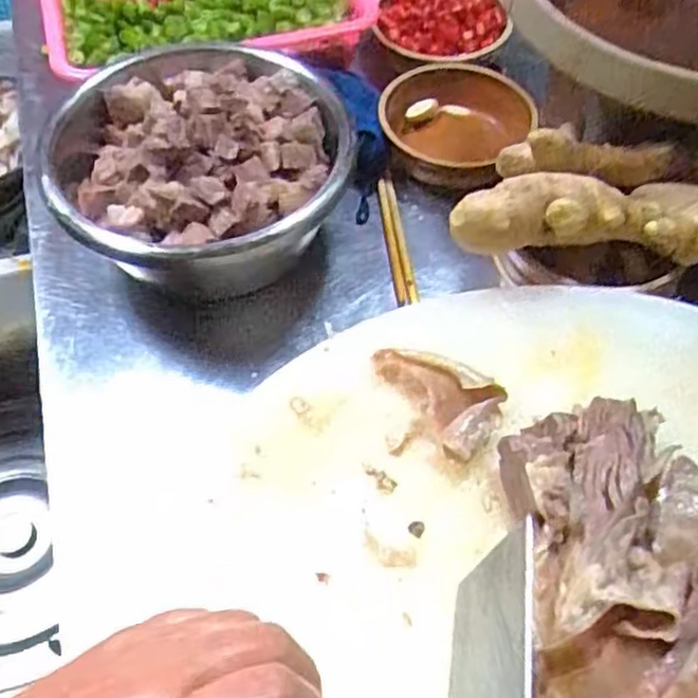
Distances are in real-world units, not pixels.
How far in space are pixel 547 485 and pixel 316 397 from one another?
0.389ft

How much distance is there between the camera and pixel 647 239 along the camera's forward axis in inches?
15.95

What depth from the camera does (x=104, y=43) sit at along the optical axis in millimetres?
665

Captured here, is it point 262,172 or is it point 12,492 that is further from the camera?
point 12,492

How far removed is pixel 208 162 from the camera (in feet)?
1.455

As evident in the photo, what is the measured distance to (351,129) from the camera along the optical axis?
465mm

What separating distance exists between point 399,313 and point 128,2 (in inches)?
16.43

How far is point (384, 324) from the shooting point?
0.386 m

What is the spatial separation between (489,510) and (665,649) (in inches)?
3.41

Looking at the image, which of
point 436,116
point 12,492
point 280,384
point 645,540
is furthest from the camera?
point 12,492

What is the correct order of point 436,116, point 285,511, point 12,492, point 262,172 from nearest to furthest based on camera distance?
point 285,511 → point 262,172 → point 436,116 → point 12,492

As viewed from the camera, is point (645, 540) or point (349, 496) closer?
point (645, 540)

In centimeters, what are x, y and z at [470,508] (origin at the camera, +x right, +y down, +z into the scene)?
(5.5, 7.2, 33.2)

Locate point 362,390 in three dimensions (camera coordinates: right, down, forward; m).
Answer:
(0.007, 0.021, 0.365)

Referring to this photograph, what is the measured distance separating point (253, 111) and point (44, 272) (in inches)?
6.74

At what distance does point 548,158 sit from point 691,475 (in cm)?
20.2

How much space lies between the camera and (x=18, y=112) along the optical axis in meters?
0.849

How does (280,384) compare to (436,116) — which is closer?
(280,384)

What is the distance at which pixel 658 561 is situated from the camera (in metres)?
0.296

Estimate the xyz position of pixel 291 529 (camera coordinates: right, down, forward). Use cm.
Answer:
(-2.6, 8.1, 32.9)

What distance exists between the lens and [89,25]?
639 mm

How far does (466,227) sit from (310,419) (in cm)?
12.9

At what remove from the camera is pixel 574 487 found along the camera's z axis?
0.314 m
